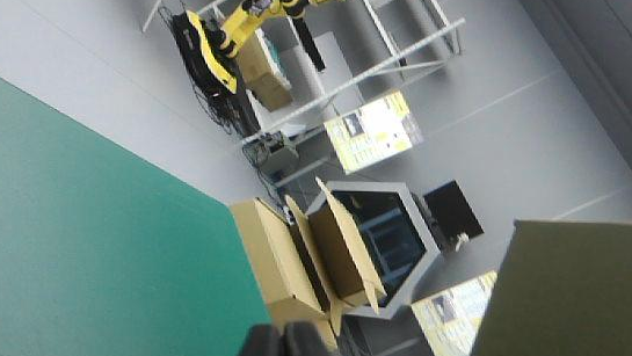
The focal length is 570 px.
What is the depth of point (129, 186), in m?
0.702
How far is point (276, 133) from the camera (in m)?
3.935
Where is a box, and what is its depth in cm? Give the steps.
Location: (263, 78)
Edge pixels: (245, 82), (277, 65)
Size in the image = sqrt((277 - 245)^2 + (82 - 65)^2) = 36 px
True size ≈ 24.2 cm
Depth = focal length * true size / size in the image = 570 * 24.2 / 36 = 383.2 cm
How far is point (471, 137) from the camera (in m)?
3.481
